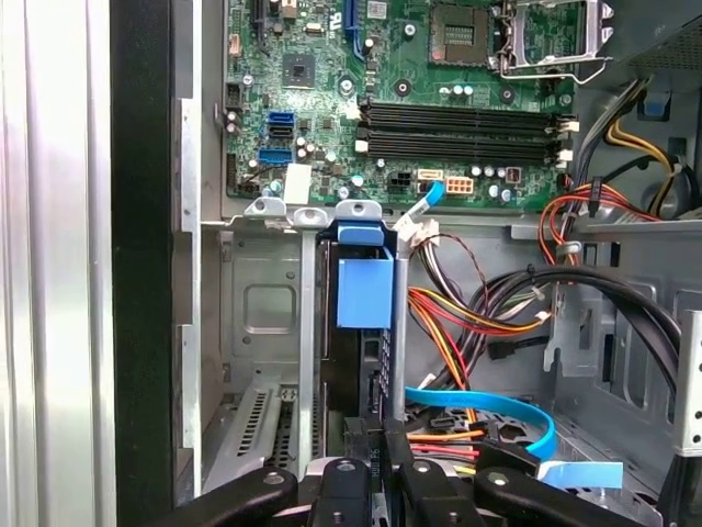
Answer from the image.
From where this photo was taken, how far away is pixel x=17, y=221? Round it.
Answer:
About 30cm.
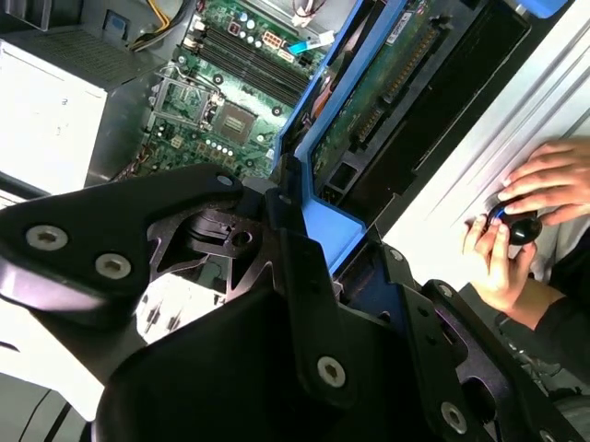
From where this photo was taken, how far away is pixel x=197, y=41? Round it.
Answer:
About 38cm.
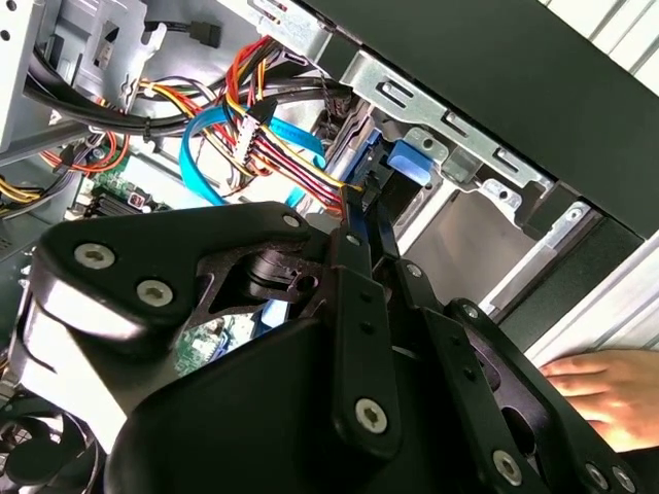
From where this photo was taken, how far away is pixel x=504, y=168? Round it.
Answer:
About 14cm.
